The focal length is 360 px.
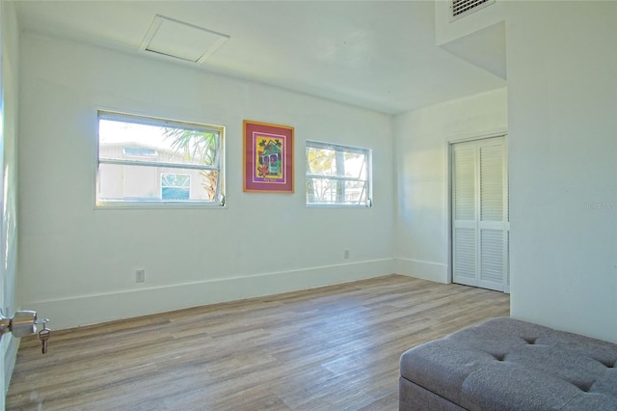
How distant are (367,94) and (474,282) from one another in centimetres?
283

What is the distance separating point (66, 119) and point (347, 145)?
3.31 metres

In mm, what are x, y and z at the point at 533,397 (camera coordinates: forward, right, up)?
(1130, 711, -607)

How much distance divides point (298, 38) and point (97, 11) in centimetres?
152

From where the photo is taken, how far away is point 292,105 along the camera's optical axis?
448 centimetres

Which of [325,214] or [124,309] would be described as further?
[325,214]

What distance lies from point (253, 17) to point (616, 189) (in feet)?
8.26

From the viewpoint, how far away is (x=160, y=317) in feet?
11.0

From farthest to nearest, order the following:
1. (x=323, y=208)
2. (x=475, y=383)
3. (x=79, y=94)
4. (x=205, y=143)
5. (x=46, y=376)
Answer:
(x=323, y=208), (x=205, y=143), (x=79, y=94), (x=46, y=376), (x=475, y=383)

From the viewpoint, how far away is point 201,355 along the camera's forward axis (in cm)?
252

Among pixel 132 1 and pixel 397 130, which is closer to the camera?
pixel 132 1

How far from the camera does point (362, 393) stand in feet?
6.61

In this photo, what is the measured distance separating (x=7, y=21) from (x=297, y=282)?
354cm

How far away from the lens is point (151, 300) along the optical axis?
347cm

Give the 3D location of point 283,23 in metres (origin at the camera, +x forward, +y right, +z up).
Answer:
(2.80, -0.19, 1.42)

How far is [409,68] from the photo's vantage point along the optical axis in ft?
12.1

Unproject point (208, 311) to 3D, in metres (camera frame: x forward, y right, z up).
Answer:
(3.57, -1.00, -1.05)

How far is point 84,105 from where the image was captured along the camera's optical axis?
3.20m

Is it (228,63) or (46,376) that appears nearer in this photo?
(46,376)

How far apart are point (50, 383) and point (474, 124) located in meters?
4.93

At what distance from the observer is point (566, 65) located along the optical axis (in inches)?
69.7

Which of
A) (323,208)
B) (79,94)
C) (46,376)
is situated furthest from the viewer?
(323,208)

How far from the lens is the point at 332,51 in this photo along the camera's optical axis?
10.8 feet
